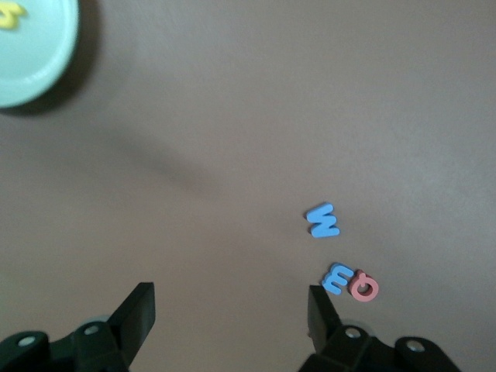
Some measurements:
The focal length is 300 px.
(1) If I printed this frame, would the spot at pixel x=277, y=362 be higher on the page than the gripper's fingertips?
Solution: No.
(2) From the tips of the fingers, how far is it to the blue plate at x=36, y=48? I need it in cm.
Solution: 33.1 cm.
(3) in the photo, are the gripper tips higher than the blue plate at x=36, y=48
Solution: No.
